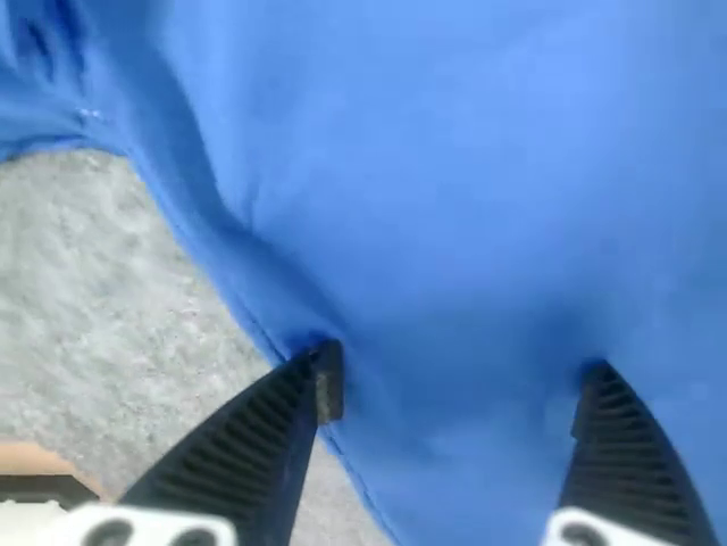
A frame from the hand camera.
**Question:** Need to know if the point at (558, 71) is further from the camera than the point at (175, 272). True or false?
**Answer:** false

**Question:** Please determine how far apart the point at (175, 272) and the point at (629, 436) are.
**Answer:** Close to 10.4 centimetres.

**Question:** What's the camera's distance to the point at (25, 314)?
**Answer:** About 13.3 centimetres.

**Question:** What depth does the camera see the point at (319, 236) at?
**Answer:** Roughly 11.8 centimetres from the viewpoint.

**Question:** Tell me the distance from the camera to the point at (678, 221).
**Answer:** About 11.0 centimetres from the camera.

